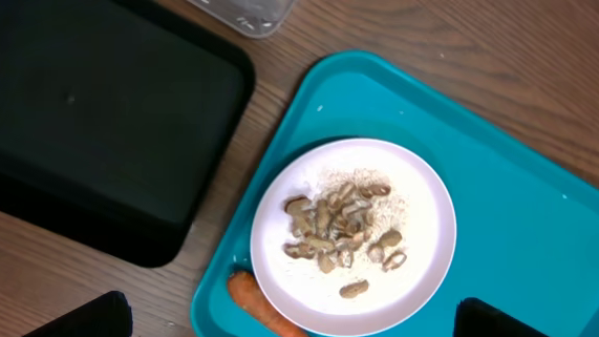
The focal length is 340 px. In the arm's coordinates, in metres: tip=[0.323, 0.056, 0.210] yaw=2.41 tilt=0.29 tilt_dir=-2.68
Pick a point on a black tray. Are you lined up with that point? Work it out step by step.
Black tray: pixel (105, 89)
Spot straight below the gripper: (266, 183)
Error right in the picture ≈ -0.131 m
Error up in the picture ≈ 0.077 m
Picture right, in the arm's axes = (cos(yaw), sin(yaw)) = (cos(2.41), sin(2.41)) = (-0.744, 0.668)
Picture up, in the arm's axes = (-sin(yaw), cos(yaw)) = (-0.668, -0.744)
Move = error right · picture right + error up · picture up = -0.131 · (-0.744, 0.668) + 0.077 · (-0.668, -0.744) = (0.046, -0.145) m
New position = tip + move = (0.323, 0.056) + (0.046, -0.145) = (0.369, -0.089) m
Distance to move = √(0.046² + (-0.145)²) = 0.152 m
Lined up (within 0.02 m)? 0.152 ≥ 0.02, so no
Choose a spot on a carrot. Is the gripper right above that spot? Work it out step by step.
Carrot: pixel (244, 290)
Spot straight below the gripper: (266, 183)
Error right in the picture ≈ -0.020 m
Error up in the picture ≈ -0.090 m
Picture right, in the arm's axes = (cos(yaw), sin(yaw)) = (cos(2.41), sin(2.41)) = (-0.744, 0.668)
Picture up, in the arm's axes = (-sin(yaw), cos(yaw)) = (-0.668, -0.744)
Move = error right · picture right + error up · picture up = -0.020 · (-0.744, 0.668) + (-0.090) · (-0.668, -0.744) = (0.075, 0.054) m
New position = tip + move = (0.323, 0.056) + (0.075, 0.054) = (0.398, 0.110) m
Distance to move = √(0.075² + 0.054²) = 0.092 m
Lined up (within 0.02 m)? 0.092 ≥ 0.02, so no
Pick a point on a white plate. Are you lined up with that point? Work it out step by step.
White plate: pixel (296, 293)
Spot straight below the gripper: (266, 183)
Error right in the picture ≈ 0.028 m
Error up in the picture ≈ -0.106 m
Picture right, in the arm's axes = (cos(yaw), sin(yaw)) = (cos(2.41), sin(2.41)) = (-0.744, 0.668)
Picture up, in the arm's axes = (-sin(yaw), cos(yaw)) = (-0.668, -0.744)
Move = error right · picture right + error up · picture up = 0.028 · (-0.744, 0.668) + (-0.106) · (-0.668, -0.744) = (0.050, 0.098) m
New position = tip + move = (0.323, 0.056) + (0.050, 0.098) = (0.373, 0.154) m
Distance to move = √(0.050² + 0.098²) = 0.110 m
Lined up (within 0.02 m)? 0.110 ≥ 0.02, so no
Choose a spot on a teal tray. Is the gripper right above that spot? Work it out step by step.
Teal tray: pixel (540, 262)
Spot straight below the gripper: (266, 183)
Error right in the picture ≈ 0.281 m
Error up in the picture ≈ -0.086 m
Picture right, in the arm's axes = (cos(yaw), sin(yaw)) = (cos(2.41), sin(2.41)) = (-0.744, 0.668)
Picture up, in the arm's axes = (-sin(yaw), cos(yaw)) = (-0.668, -0.744)
Move = error right · picture right + error up · picture up = 0.281 · (-0.744, 0.668) + (-0.086) · (-0.668, -0.744) = (-0.152, 0.252) m
New position = tip + move = (0.323, 0.056) + (-0.152, 0.252) = (0.171, 0.308) m
Distance to move = √((-0.152)² + 0.252²) = 0.294 m
Lined up (within 0.02 m)? 0.294 ≥ 0.02, so no
